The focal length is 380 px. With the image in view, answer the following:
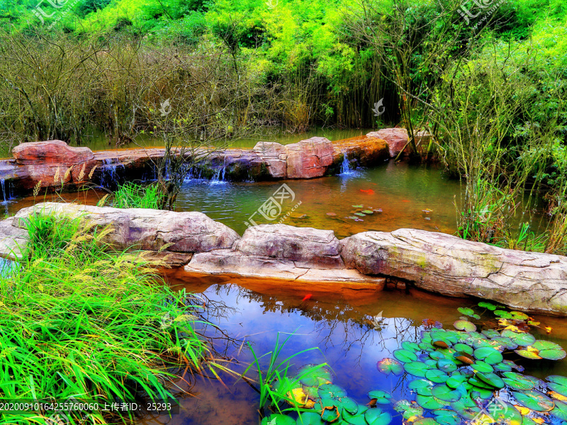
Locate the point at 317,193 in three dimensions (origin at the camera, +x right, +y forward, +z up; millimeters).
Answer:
(559, 6393, 325)

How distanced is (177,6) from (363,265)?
17.7 meters

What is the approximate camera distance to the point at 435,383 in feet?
7.53

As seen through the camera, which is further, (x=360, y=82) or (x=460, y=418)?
(x=360, y=82)

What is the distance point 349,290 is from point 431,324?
2.41 ft

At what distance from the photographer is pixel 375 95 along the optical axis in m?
12.3

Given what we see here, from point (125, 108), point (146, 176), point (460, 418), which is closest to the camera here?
point (460, 418)

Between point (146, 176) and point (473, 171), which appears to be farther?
point (146, 176)

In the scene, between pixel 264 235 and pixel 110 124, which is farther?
pixel 110 124

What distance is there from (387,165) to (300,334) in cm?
646

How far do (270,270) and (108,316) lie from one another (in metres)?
1.59

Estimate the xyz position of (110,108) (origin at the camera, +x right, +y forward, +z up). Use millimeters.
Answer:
(-3954, 8611, 2368)

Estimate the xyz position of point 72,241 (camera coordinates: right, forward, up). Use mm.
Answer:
(-1581, 2822, -215)

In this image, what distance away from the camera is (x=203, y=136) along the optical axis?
5039 mm

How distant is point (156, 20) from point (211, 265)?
17.0 metres

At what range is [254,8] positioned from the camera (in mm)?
14350

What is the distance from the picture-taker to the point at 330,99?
1266 cm

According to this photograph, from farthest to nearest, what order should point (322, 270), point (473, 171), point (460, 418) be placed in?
1. point (473, 171)
2. point (322, 270)
3. point (460, 418)

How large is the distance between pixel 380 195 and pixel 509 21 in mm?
8219

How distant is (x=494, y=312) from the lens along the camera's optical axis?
3153 millimetres

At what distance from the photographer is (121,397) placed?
6.53 ft

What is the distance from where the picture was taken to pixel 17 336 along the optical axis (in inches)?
76.5

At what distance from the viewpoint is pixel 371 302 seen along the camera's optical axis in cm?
329
